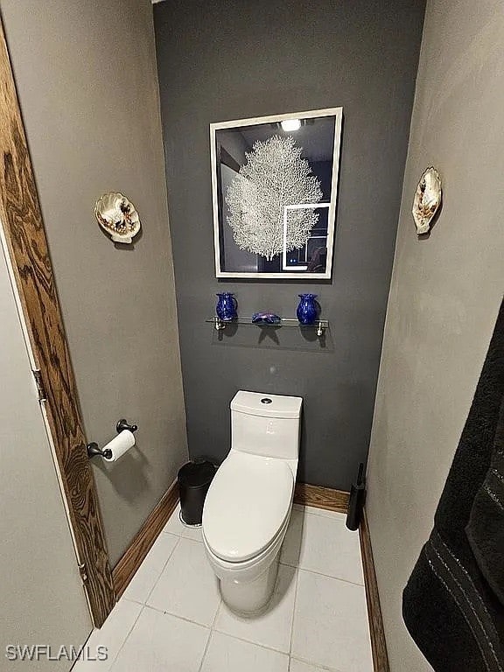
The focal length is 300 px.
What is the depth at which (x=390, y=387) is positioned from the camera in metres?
1.23

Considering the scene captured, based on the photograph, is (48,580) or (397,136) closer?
(48,580)

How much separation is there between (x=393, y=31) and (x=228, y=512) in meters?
1.92

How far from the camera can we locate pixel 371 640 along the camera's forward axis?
1169 mm

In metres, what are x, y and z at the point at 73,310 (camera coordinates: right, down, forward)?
(-0.61, -0.09, 1.03)

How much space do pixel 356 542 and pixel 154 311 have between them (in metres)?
1.56

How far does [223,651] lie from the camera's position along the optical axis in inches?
45.1

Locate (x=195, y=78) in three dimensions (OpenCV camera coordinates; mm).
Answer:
(-243, -1108, 1305)

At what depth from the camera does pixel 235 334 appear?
5.27 feet

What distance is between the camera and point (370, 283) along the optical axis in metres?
1.38

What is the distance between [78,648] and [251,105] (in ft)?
7.33

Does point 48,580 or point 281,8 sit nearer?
point 48,580

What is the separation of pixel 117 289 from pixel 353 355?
3.64 feet

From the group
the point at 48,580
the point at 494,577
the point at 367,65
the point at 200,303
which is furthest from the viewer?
the point at 200,303

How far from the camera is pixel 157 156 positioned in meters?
1.39

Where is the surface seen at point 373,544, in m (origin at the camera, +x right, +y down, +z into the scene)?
(0.54, 0.93, 1.36)

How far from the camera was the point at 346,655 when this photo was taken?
113 cm

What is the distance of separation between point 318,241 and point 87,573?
1.62 meters

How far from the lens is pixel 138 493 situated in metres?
1.46

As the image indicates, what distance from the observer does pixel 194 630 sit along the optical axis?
1.21m

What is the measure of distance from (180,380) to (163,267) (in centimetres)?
65

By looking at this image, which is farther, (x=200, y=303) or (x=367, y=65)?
(x=200, y=303)

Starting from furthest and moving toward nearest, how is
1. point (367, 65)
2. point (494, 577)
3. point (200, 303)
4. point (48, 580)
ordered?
point (200, 303) > point (367, 65) > point (48, 580) > point (494, 577)
